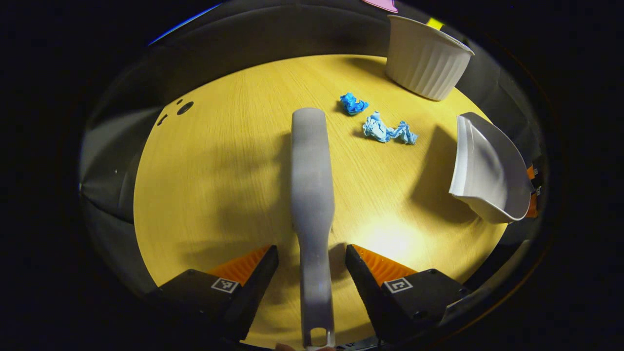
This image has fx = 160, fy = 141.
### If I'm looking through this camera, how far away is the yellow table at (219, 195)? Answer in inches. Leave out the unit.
6.5

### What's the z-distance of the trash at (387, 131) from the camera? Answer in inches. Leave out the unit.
7.6

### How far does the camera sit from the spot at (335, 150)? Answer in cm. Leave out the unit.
18.9

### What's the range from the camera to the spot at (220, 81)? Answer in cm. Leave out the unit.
28.1

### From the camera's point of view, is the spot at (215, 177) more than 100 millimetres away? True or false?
True.

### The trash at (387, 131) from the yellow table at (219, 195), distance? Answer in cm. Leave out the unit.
24.3

